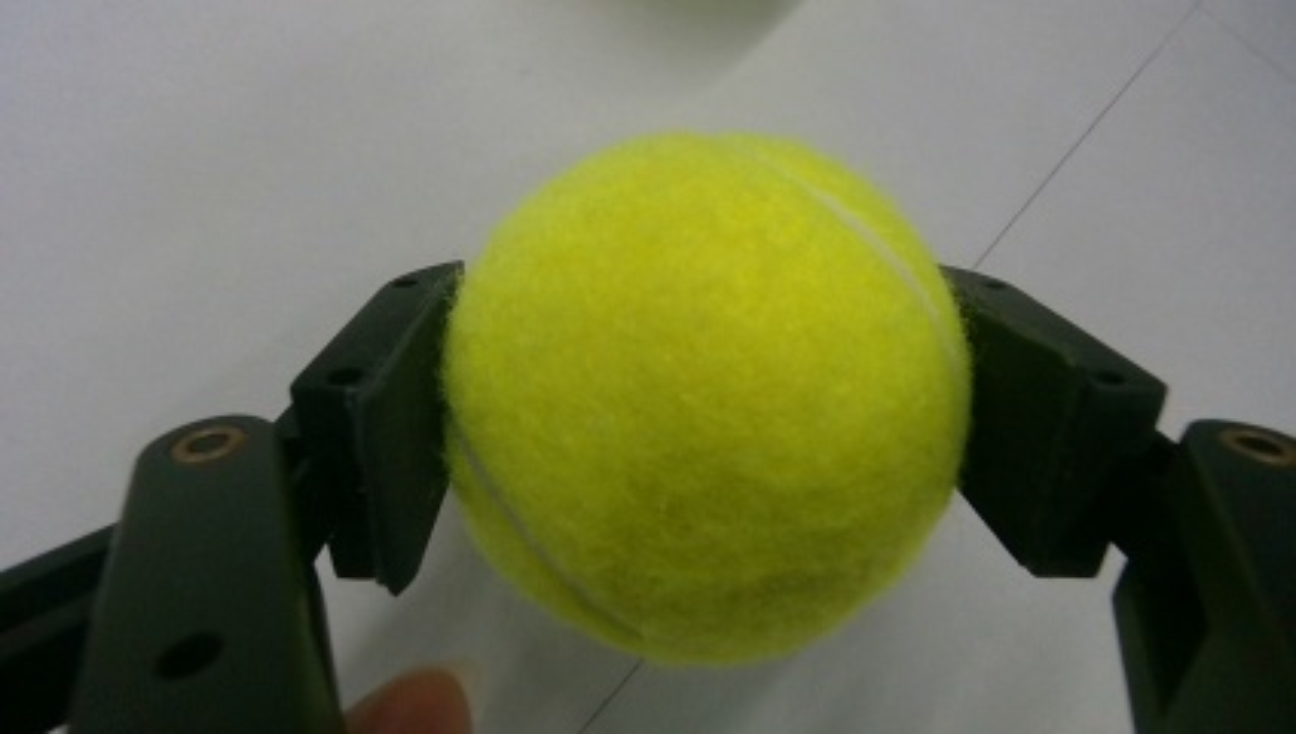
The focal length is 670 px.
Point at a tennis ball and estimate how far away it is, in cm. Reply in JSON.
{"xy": [704, 371], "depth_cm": 7.3}
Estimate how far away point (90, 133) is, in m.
0.12
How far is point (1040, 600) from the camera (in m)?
0.13
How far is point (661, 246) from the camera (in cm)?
7.6
